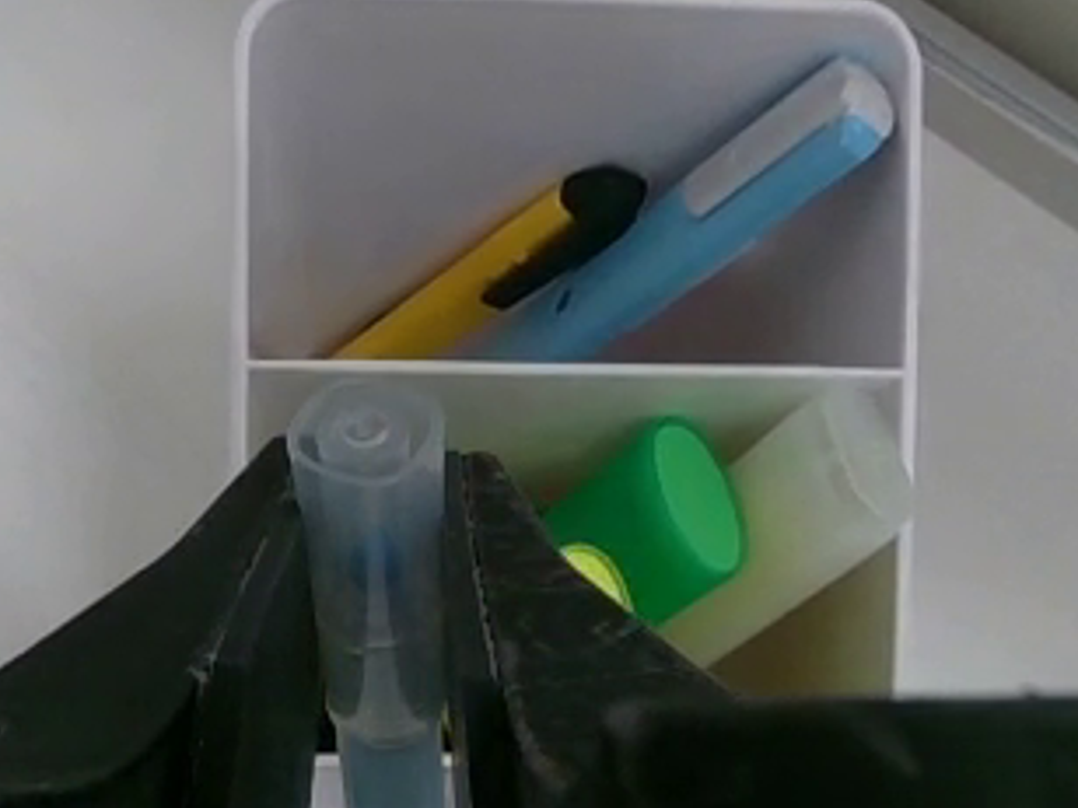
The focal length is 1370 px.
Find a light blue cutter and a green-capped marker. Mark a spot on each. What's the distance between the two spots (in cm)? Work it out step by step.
Light blue cutter: at (740, 197), depth: about 20.9 cm
Green-capped marker: at (645, 501), depth: about 19.9 cm
Gap across the image: about 4.8 cm
Depth gap = 20.9 - 19.9 = 1.0 cm
Straight-line distance = sqrt(gap across the image^2 + depth gap^2) = sqrt(4.8^2 + 1.0^2) = 4.9 cm
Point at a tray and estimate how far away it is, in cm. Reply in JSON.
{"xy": [435, 127], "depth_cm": 21.9}
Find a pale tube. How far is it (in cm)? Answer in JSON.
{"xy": [820, 473], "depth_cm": 19.5}
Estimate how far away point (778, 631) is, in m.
0.211
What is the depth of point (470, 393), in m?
0.196
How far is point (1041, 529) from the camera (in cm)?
30.9
